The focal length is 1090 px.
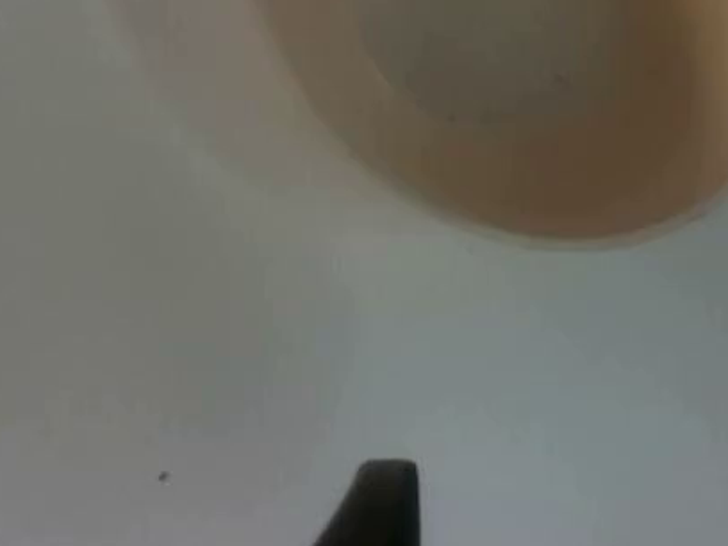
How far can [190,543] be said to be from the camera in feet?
0.968

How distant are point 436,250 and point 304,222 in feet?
0.127

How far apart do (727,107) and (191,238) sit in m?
0.157

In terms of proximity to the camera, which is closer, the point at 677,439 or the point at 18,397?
the point at 18,397

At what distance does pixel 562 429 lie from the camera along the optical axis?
1.043ft

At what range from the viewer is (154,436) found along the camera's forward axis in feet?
0.966

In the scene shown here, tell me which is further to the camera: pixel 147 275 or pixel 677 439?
pixel 677 439

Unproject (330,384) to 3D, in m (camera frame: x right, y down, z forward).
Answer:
(-0.009, 0.031, 0.305)

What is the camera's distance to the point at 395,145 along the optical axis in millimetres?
312

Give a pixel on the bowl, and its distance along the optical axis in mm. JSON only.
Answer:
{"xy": [530, 0], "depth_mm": 323}

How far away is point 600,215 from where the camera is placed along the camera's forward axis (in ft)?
0.956

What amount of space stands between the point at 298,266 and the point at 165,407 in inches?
2.01

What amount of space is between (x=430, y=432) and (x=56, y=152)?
0.126 m

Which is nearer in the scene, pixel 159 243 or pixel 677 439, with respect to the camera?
pixel 159 243

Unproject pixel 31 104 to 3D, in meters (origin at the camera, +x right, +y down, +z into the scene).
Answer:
(-0.086, -0.044, 0.292)

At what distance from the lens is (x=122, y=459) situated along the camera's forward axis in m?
0.292

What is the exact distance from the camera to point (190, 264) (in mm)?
298

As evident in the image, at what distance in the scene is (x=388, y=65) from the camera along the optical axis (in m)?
0.313
